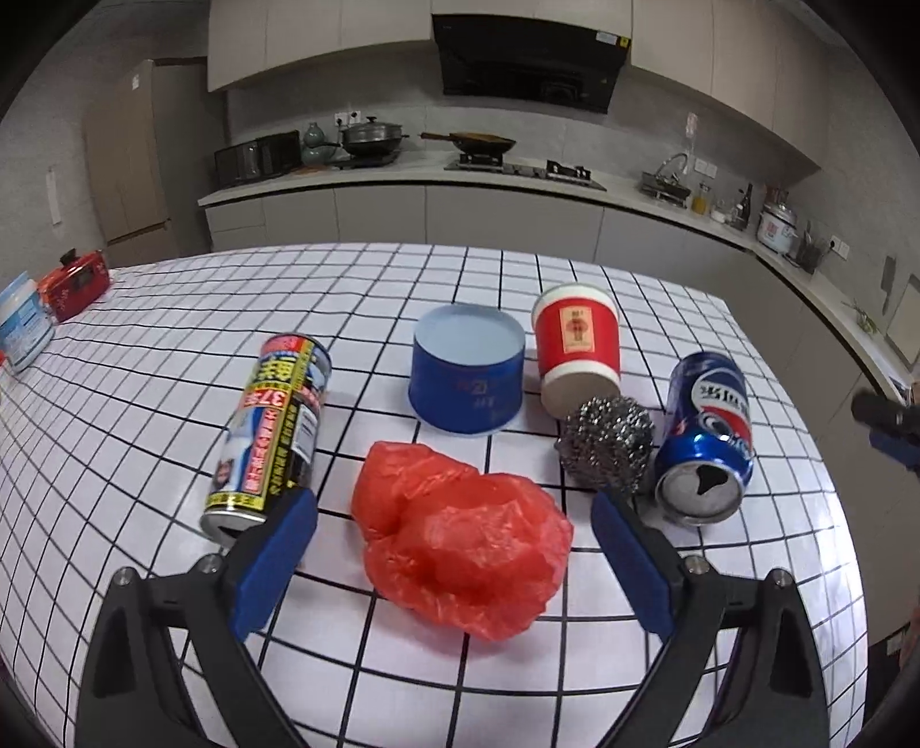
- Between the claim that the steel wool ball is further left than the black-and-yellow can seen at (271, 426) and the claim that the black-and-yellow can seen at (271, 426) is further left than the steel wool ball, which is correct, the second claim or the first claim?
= the second claim
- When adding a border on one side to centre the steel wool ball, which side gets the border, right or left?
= right
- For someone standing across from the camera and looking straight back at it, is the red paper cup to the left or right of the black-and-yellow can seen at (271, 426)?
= left
